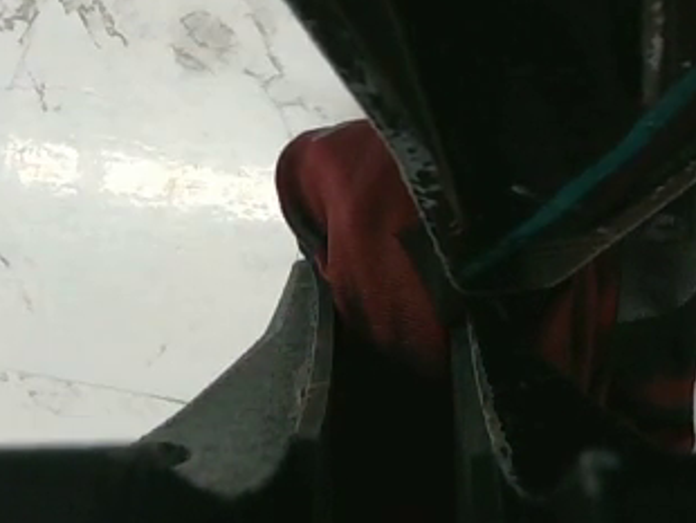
Operator: How far off is point (634, 268) from whoever took this picture?
(A) 25cm
(B) 11cm
(C) 8cm
(D) 17cm
Robot: D
Operator: i need the depth for point (203, 470)
(A) 11cm
(B) 7cm
Robot: B
Operator: How much greater is the camera distance to point (221, 12) than to point (481, 203)?
(A) 3cm
(B) 9cm
(C) 5cm
Robot: B
Operator: Depth reading at point (445, 405)?
(A) 7cm
(B) 4cm
(C) 12cm
(D) 2cm
Robot: C
Operator: Range to point (560, 427)?
(A) 36cm
(B) 22cm
(C) 8cm
(D) 13cm
Robot: C
Operator: Is distance camera to point (196, 432) smaller than 4.2cm?
(A) No
(B) Yes
Robot: A
